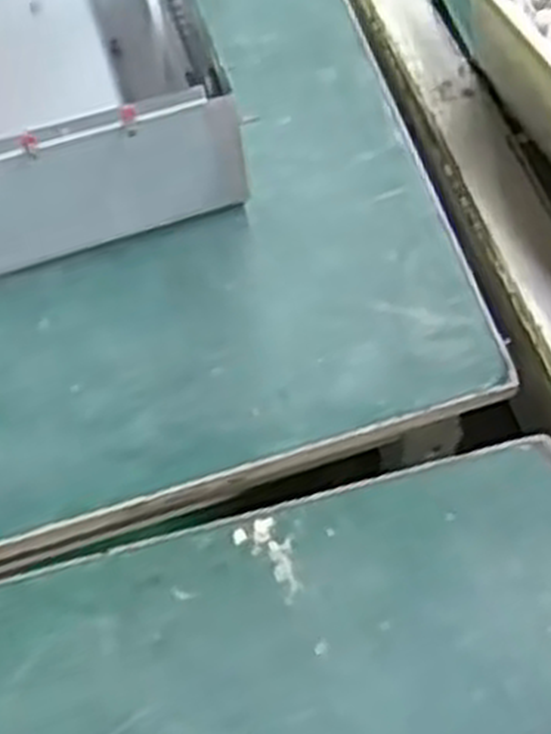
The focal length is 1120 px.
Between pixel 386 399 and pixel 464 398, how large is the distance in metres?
0.043

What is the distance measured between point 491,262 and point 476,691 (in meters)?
0.235

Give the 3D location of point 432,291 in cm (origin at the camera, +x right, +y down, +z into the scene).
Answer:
(8.9, -4.3, 63.5)

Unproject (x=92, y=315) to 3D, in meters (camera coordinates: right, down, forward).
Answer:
(-0.101, -0.030, 0.633)

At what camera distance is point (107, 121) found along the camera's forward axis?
0.555 meters

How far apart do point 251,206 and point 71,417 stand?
0.159 m

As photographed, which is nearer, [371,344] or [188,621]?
[188,621]

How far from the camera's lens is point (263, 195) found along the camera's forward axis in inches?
25.97

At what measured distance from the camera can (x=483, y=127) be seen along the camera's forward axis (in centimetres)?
67.1

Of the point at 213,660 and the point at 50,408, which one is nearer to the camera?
the point at 213,660

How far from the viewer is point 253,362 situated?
61.7 centimetres

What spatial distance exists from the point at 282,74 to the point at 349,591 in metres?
0.321

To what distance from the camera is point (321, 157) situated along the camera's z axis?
0.673 meters

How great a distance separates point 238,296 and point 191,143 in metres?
0.098

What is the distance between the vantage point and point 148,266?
0.644 metres

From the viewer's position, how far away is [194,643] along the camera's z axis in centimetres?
56.1

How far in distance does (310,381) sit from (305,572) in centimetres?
10.2

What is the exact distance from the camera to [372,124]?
68.6cm

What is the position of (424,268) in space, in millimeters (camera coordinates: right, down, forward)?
(86, -57, 641)

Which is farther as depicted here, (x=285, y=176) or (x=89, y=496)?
(x=285, y=176)

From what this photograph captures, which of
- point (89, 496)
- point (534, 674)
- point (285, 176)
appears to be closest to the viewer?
point (534, 674)

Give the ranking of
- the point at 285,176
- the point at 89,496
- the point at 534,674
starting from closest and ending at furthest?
the point at 534,674
the point at 89,496
the point at 285,176

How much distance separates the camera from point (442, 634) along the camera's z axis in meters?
0.552
